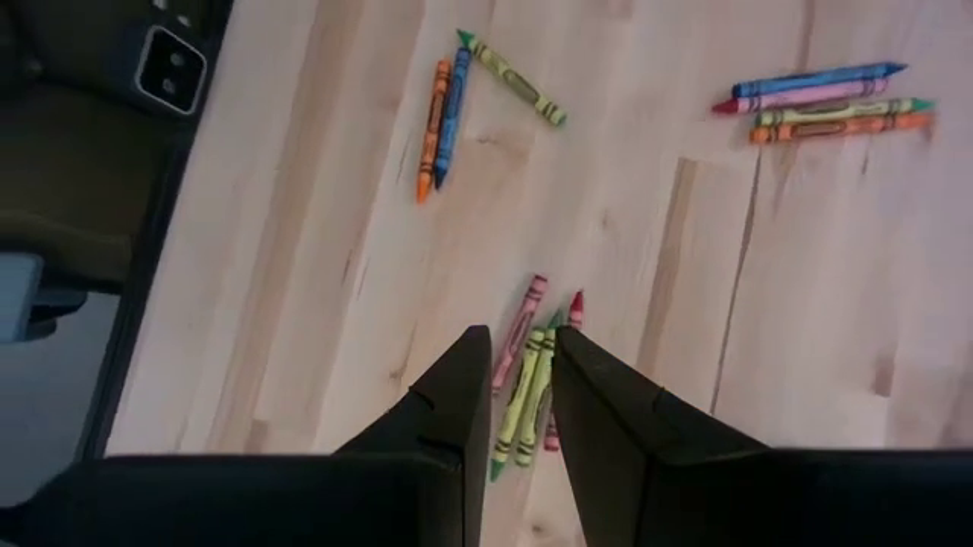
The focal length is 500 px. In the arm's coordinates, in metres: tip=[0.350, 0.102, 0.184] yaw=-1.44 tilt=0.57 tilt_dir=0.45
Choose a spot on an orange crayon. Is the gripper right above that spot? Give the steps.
Orange crayon: pixel (441, 85)
Spot straight below the gripper: (563, 358)
Gap right in the picture ≈ -0.071 m
Gap up in the picture ≈ 0.168 m
Picture right, in the arm's axes = (cos(yaw), sin(yaw)) = (cos(-1.44), sin(-1.44)) = (0.130, -0.991)
Picture up, in the arm's axes = (-sin(yaw), cos(yaw)) = (0.991, 0.130)
Move = gap right × picture right + gap up × picture up = -0.071 × (0.130, -0.991) + 0.168 × (0.991, 0.130) = (0.157, 0.092) m
Goal = tip + move = (0.350, 0.102) + (0.157, 0.092) = (0.507, 0.194) m
Distance to move = √(0.157² + 0.092²) = 0.182 m
Lined up (within 0.02 m)? 0.182 ≥ 0.02, so no
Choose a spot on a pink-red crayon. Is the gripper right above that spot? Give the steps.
Pink-red crayon: pixel (538, 283)
Spot straight below the gripper: (563, 358)
Gap right in the picture ≈ -0.013 m
Gap up in the picture ≈ 0.043 m
Picture right, in the arm's axes = (cos(yaw), sin(yaw)) = (cos(-1.44), sin(-1.44)) = (0.130, -0.991)
Picture up, in the arm's axes = (-sin(yaw), cos(yaw)) = (0.991, 0.130)
Move = gap right × picture right + gap up × picture up = -0.013 × (0.130, -0.991) + 0.043 × (0.991, 0.130) = (0.041, 0.018) m
Goal = tip + move = (0.350, 0.102) + (0.041, 0.018) = (0.391, 0.120) m
Distance to move = √(0.041² + 0.018²) = 0.045 m
Lined up (within 0.02 m)? 0.045 ≥ 0.02, so no
